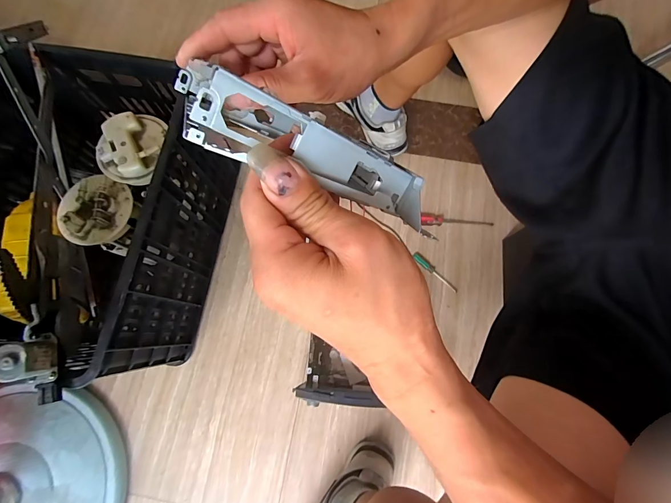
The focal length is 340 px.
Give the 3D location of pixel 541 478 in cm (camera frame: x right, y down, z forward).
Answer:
(10.5, 11.7, 17.3)

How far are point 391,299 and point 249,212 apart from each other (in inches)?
3.09

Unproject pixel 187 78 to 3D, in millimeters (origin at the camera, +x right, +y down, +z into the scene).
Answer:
(-108, -126, 246)

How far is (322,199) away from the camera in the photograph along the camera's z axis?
16.4 centimetres

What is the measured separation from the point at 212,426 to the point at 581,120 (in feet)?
2.48

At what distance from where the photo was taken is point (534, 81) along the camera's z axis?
39.0 centimetres

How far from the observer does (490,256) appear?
0.75 m

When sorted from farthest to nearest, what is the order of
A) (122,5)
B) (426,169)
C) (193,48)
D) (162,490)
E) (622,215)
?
(122,5) → (426,169) → (162,490) → (622,215) → (193,48)

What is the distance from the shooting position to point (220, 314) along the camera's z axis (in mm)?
712

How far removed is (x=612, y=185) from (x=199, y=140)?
43.5 centimetres

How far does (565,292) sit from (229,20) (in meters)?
0.44

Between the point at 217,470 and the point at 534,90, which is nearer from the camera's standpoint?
the point at 534,90

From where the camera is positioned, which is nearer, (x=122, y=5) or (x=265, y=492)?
(x=265, y=492)

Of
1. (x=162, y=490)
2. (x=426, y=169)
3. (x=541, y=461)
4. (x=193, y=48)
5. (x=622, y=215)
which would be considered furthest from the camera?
(x=426, y=169)

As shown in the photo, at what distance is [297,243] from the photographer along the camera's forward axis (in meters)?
0.16

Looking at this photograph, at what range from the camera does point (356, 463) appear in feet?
1.94

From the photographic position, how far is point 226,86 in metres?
0.14

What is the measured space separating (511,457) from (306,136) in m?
0.19

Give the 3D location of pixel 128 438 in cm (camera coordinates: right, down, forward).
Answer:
(-39.5, 35.7, 64.4)

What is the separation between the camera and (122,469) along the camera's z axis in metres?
0.63

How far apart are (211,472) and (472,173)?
2.692 feet

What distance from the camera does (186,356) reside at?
673 mm

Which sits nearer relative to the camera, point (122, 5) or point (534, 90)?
point (534, 90)
